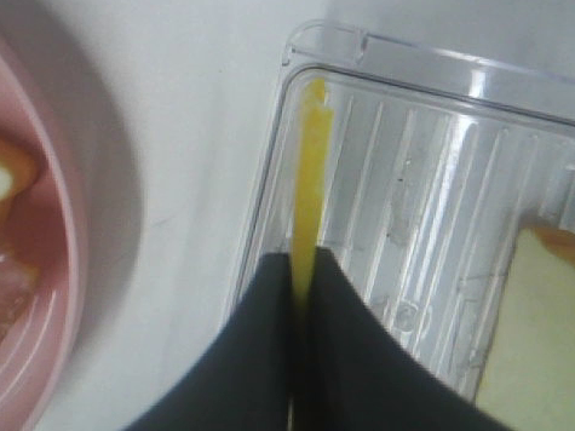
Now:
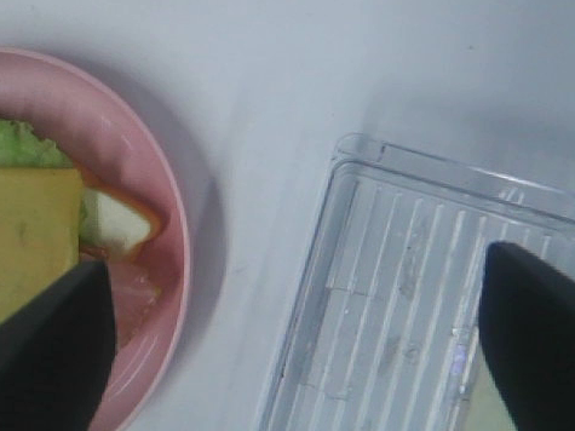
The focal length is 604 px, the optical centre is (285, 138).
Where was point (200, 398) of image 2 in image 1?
[122, 393]
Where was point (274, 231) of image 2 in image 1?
[207, 168]
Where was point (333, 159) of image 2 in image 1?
[286, 64]
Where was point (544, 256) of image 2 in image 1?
out of view
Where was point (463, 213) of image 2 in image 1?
[474, 128]
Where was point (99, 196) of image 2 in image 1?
out of view
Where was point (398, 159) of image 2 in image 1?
[383, 54]
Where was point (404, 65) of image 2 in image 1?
out of view
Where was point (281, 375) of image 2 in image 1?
hidden
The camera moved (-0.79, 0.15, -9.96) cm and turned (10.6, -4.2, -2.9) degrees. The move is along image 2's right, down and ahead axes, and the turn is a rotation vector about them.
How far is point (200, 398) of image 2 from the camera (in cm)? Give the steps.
Match in image 1: (122, 393)
Lens distortion: small
Without the rotation = (122, 393) rotated by (-10.6, 4.2, 2.9) degrees = (138, 522)
Shift in y = 522 - 398 = 124 px
Pixels from centre = 522 - 138 = 384 px
Depth = (focal length * move down - pixels from centre * move ahead) / shift = (604 * 0.15 - 384 * (-9.96)) / 124 = (90.6 - (-3824.64)) / 124 = 3915.24 / 124 = 31.6 cm
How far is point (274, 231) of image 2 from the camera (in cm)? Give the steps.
Match in image 1: (207, 168)
Lens distortion: small
Without the rotation = (207, 168) rotated by (-10.6, 4.2, 2.9) degrees = (246, 279)
Shift in y = 279 - 231 = 48 px
Pixels from centre = 279 - 138 = 141 px
Depth = (focal length * move down - pixels from centre * move ahead) / shift = (604 * 0.15 - 141 * (-9.96)) / 48 = (90.6 - (-1404.36)) / 48 = 1494.96 / 48 = 31.1 cm
